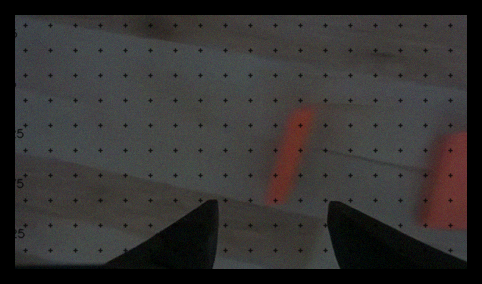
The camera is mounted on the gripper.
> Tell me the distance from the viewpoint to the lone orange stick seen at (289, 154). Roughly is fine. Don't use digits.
Sixteen centimetres
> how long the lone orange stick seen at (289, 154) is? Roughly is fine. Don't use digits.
Six centimetres
